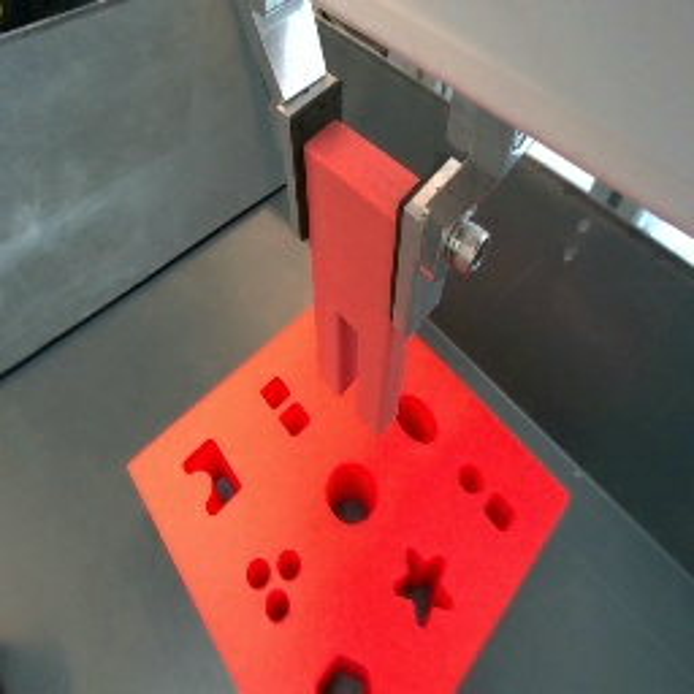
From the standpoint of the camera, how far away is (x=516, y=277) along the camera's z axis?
0.36 m

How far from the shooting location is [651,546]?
0.34 metres

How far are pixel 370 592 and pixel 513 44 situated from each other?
253 mm

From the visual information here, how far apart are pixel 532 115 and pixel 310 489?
0.848 ft

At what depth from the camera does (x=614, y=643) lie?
0.30 m

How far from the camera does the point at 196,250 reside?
0.48 meters

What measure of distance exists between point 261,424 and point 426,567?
0.14 meters

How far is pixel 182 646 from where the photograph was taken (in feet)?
0.97

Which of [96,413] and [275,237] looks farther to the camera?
[275,237]

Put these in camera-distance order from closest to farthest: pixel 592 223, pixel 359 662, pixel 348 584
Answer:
pixel 359 662 → pixel 348 584 → pixel 592 223

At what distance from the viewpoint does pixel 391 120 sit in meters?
0.42

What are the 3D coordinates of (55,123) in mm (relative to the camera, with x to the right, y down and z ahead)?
(-286, -169, 423)

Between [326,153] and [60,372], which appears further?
[60,372]

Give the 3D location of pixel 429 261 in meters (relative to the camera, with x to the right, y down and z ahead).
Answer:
(0.024, -0.017, 0.111)

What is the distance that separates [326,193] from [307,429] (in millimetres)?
209

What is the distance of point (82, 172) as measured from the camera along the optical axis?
0.43 metres

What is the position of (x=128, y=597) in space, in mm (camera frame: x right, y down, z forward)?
(-155, 139, 309)

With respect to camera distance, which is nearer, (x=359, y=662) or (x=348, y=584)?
(x=359, y=662)

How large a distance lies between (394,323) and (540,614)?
26.8 centimetres

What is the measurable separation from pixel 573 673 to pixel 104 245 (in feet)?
1.65

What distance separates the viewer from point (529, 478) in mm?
307

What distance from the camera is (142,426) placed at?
374 mm

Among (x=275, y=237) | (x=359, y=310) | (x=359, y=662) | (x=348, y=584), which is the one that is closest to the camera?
(x=359, y=310)
